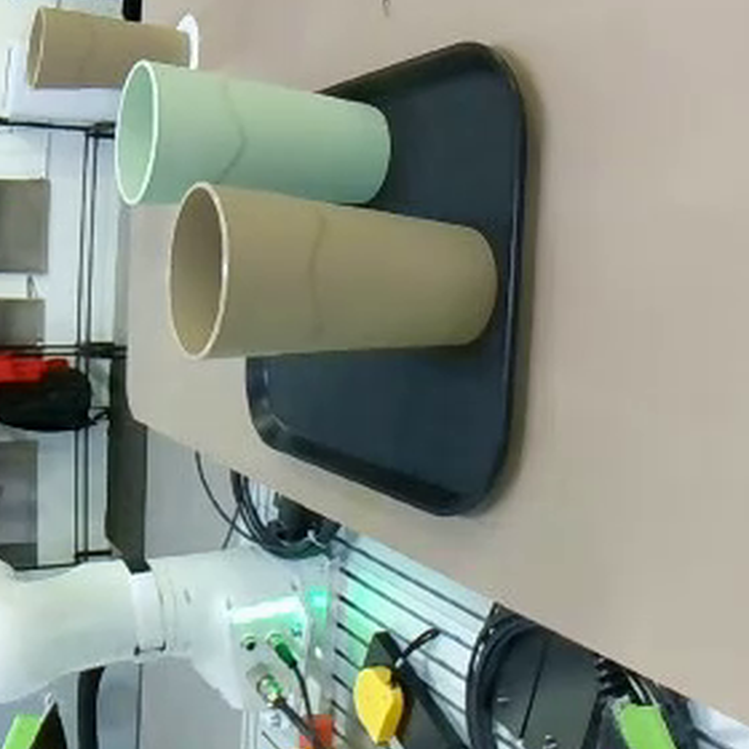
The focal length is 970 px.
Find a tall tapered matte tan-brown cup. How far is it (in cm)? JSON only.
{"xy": [271, 274], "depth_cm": 43.3}
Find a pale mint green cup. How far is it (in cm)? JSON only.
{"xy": [193, 127], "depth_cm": 51.7}
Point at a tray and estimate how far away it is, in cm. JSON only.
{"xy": [415, 423], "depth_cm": 57.9}
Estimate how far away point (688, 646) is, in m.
0.392
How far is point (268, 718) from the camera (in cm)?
100.8
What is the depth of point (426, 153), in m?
0.554
